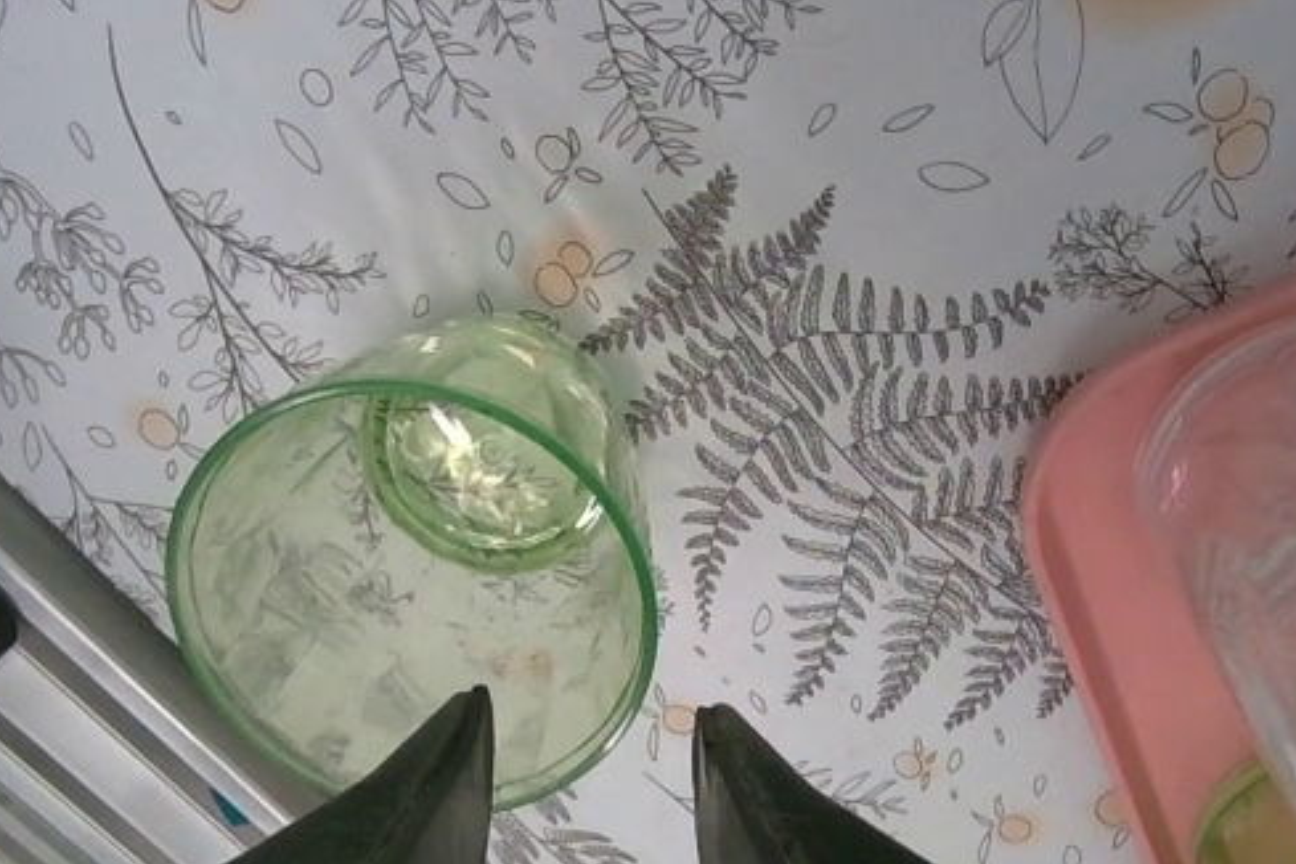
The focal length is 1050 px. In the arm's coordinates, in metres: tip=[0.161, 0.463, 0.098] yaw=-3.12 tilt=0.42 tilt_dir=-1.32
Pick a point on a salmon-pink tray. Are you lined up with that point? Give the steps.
Salmon-pink tray: at (1098, 579)
Where the gripper would land: (602, 668)
Error right in the image ≈ 0.099 m
Error up in the image ≈ -0.013 m, after correcting for the viewing angle (in raw pixels, the point is above the landing spot)
Image right, in the arm's axes = (cos(yaw), sin(yaw)) = (cos(-3.12), sin(-3.12)) = (-1.000, -0.022)
Image up, in the arm's axes = (-sin(yaw), cos(yaw)) = (0.022, -1.000)
Move = error right · image right + error up · image up = 0.099 · (-1.000, -0.022) + (-0.013) · (0.022, -1.000) = (-0.099, 0.011) m
Target = tip + move = (0.161, 0.463) + (-0.099, 0.011) = (0.062, 0.474) m
Length of the move = √((-0.099)² + 0.011²) = 0.100 m
Lined up (within 0.02 m)? 0.100 ≥ 0.02, so no
